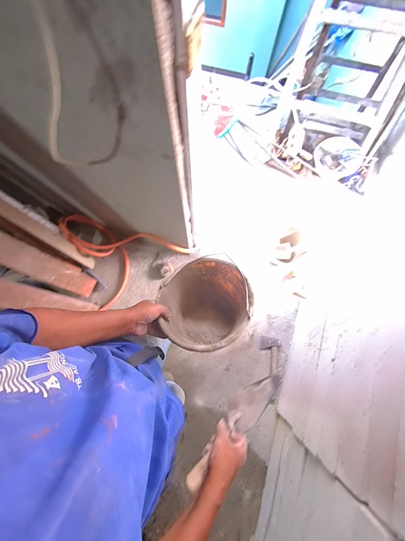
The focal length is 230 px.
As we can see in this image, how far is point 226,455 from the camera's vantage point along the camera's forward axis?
47.3cm

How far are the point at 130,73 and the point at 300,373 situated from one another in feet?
3.974

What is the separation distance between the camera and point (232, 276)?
0.649 m

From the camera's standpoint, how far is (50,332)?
389 mm

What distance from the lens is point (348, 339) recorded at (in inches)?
33.00

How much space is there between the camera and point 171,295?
25.49 inches

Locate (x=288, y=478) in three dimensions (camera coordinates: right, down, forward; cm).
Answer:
(35.6, 86.1, 95.7)

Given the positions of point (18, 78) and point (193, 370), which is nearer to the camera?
point (18, 78)

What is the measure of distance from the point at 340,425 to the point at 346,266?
773 millimetres

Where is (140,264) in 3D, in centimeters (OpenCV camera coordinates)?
(-37.4, -3.5, 137.5)

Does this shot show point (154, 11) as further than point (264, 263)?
No

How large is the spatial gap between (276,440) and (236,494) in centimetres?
32.5

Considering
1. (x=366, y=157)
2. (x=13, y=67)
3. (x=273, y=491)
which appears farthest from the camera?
(x=366, y=157)

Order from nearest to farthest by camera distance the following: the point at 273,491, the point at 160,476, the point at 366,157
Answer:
the point at 160,476 → the point at 273,491 → the point at 366,157

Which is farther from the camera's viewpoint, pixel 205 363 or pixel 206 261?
pixel 205 363

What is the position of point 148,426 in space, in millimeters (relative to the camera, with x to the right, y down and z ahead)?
(-78, 223, 327)

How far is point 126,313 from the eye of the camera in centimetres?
49.8

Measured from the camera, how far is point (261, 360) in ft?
4.091

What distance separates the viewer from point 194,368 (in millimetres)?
1242

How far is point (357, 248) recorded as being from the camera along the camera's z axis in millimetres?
1224

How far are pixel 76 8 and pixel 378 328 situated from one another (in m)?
0.992

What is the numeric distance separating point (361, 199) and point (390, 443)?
4.125 feet

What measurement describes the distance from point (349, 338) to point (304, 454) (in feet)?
1.615
